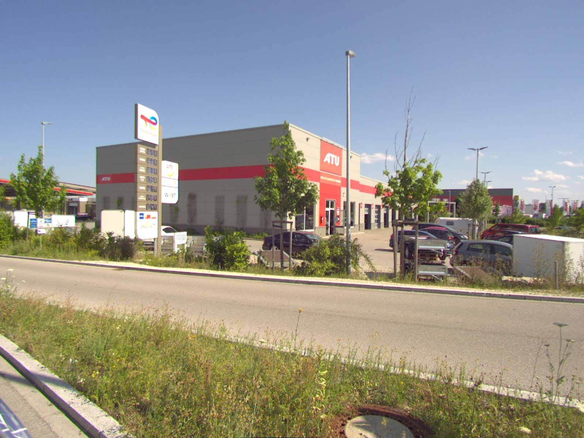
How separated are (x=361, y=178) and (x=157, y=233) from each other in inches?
1419

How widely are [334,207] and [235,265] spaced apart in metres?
25.6

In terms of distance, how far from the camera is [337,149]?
122 ft

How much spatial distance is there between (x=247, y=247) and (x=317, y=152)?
21.7m

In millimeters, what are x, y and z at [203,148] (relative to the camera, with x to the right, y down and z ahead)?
(-7998, -6212, 32833)

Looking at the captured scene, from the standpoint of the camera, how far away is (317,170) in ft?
110

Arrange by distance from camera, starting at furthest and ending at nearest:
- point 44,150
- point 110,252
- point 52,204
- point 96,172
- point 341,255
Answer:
point 96,172
point 44,150
point 52,204
point 110,252
point 341,255

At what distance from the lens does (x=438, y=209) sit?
10842 millimetres

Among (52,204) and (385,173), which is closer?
(385,173)

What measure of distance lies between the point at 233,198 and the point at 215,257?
1732cm

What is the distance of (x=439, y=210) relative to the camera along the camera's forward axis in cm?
1084

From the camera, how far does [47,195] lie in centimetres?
1952

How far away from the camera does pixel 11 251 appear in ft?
58.0

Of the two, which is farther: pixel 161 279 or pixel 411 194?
pixel 411 194

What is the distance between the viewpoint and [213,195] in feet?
106

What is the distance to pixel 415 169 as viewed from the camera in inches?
426

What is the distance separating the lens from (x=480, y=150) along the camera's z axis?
30826 mm

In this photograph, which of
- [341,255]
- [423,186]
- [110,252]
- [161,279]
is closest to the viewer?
[161,279]

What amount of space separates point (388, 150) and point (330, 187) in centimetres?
2465

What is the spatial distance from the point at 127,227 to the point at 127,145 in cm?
1833

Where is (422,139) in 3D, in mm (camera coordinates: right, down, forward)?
(3857, -2266, 10874)

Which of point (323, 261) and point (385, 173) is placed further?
point (323, 261)

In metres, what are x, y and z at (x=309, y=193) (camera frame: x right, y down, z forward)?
(0.62, -0.88, 12.75)
